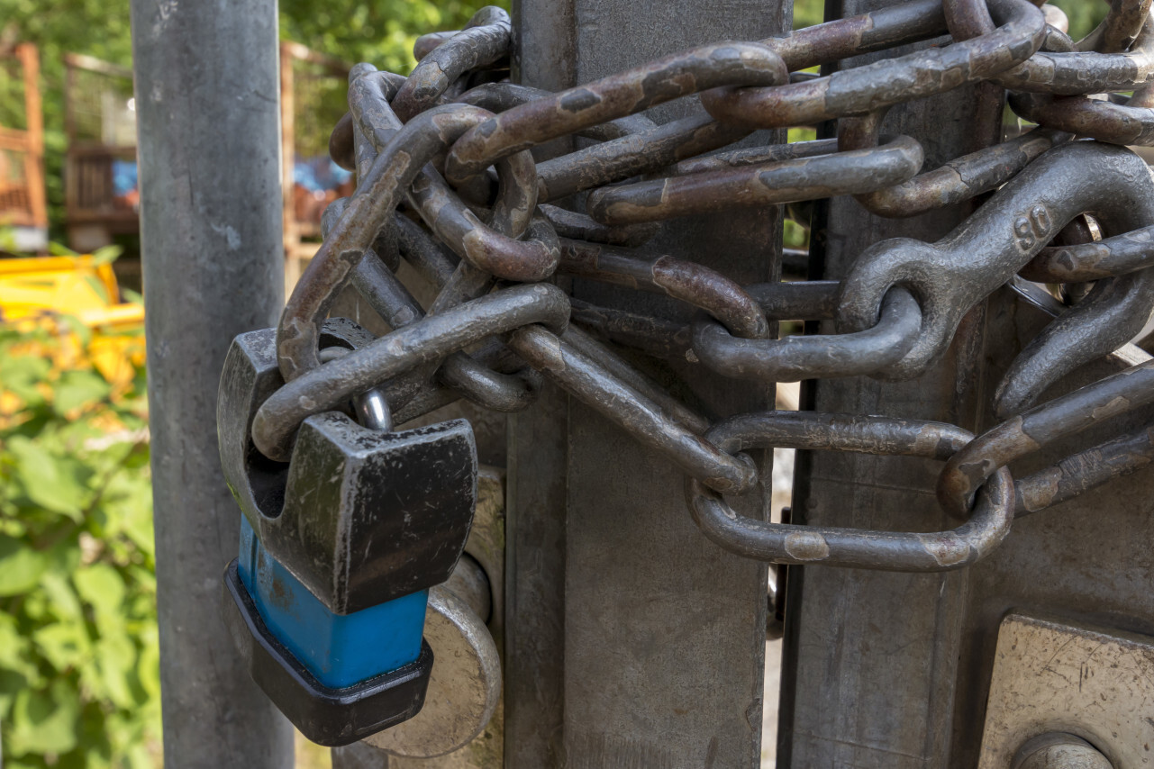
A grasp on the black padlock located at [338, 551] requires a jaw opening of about 6 cm.
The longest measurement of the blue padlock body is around 5 cm.
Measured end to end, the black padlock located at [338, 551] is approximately 10 cm.
